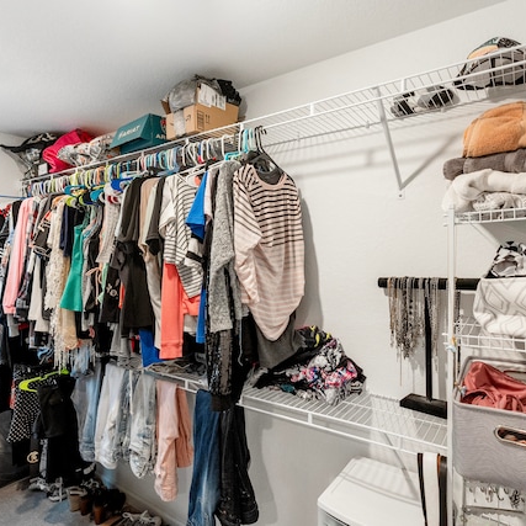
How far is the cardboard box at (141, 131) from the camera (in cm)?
201.6
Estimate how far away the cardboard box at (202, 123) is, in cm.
178.4
